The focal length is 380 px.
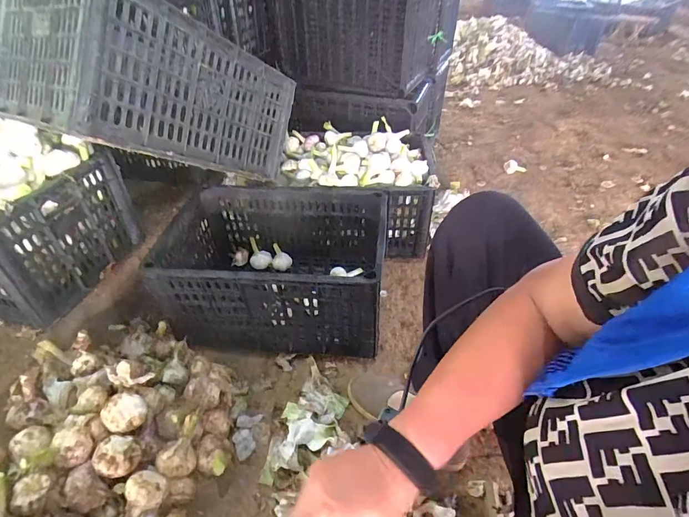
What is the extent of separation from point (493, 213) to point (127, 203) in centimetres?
75.2

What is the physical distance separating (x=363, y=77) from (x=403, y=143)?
29.0 centimetres

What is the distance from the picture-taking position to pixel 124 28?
0.522 meters

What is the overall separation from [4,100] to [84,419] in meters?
0.548

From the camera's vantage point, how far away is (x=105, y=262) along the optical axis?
0.809 m

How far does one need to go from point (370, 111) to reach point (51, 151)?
790 mm

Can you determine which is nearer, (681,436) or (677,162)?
(681,436)

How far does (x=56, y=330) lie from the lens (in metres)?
0.702

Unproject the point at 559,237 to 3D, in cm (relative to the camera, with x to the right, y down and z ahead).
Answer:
(62.5, -6.2, 110.4)

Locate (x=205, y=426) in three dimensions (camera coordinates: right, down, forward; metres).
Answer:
(-0.230, 0.279, 0.629)

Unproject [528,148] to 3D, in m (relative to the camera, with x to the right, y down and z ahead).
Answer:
(0.730, -0.435, 1.508)

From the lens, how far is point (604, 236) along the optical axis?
0.280 metres

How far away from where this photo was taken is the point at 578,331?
321mm

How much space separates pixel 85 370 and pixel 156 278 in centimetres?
18.6

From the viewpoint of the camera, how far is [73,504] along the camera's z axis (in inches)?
19.62

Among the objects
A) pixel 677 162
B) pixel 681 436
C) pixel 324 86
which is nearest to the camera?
pixel 681 436

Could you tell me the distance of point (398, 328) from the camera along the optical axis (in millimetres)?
858

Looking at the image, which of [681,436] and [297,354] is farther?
[297,354]

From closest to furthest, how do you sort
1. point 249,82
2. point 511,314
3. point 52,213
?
1. point 511,314
2. point 52,213
3. point 249,82

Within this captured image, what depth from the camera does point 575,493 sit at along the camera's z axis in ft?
0.745

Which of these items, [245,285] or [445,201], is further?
[445,201]

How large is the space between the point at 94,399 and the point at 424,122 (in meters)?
1.141

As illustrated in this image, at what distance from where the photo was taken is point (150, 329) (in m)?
0.839
